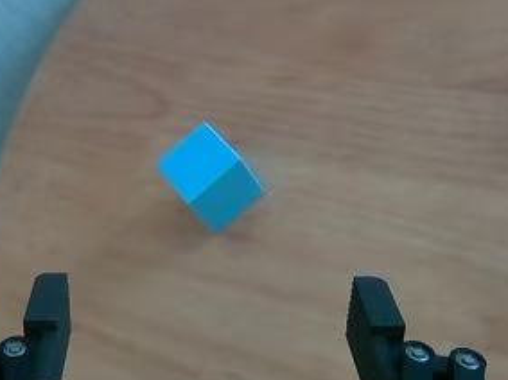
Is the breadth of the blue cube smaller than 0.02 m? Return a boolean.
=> false
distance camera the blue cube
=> 0.30 m
